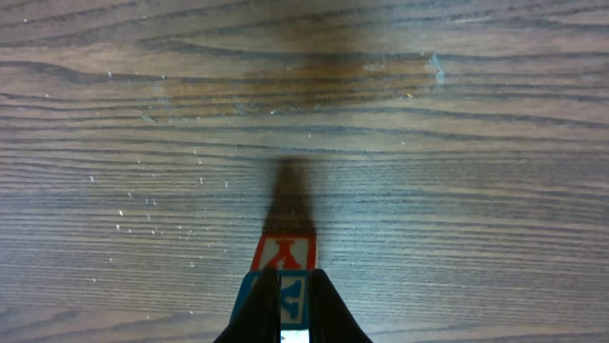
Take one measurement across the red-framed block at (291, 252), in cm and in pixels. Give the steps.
Actual size ≈ 2.9 cm
Edge pixels: (256, 252), (316, 252)
Apparent size = 316 - 256 = 60 px
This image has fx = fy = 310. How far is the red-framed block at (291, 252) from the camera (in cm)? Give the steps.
Depth = focal length * actual size / apparent size = 310 * 2.9 / 60 = 15.0 cm
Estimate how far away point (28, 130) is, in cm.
15.0
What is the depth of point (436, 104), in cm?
12.7
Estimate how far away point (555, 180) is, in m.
0.138
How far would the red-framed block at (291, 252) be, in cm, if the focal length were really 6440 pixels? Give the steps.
Depth = focal length * actual size / apparent size = 6440 * 2.9 / 60 = 311.3 cm
